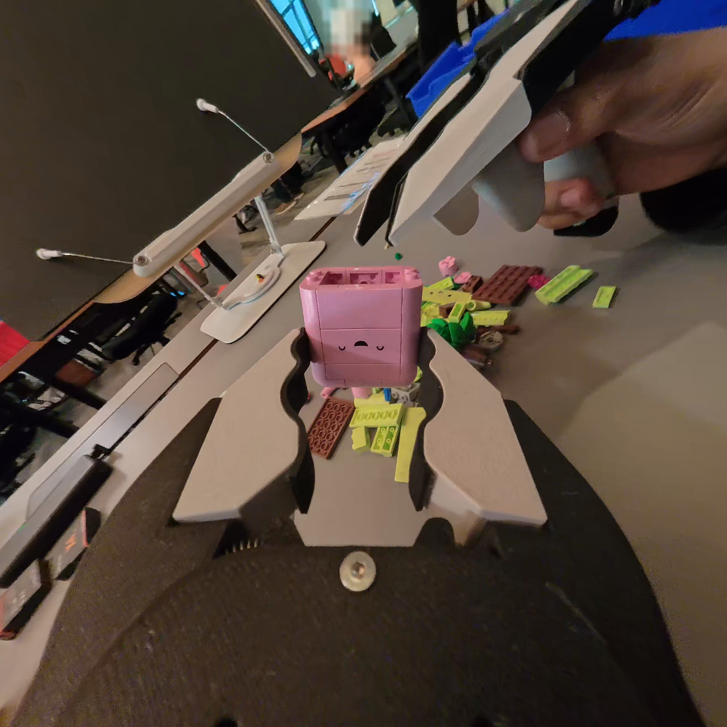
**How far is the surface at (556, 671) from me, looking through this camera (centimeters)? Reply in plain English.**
From where the picture was taken, the surface at (556, 671) is about 4.0 cm away.

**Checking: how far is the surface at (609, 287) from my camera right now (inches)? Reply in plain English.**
From the viewpoint of this photo, the surface at (609, 287) is 7.7 in away.

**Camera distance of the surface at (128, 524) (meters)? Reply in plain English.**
Looking through the camera, the surface at (128, 524) is about 0.060 m away.

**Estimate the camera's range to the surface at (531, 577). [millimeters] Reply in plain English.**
Along the camera's viewing axis, the surface at (531, 577) is 53 mm out.

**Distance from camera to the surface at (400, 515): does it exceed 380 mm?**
nope

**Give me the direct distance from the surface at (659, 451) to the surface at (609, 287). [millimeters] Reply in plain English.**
The 3D distance between the surface at (659, 451) and the surface at (609, 287) comes to 109 mm.

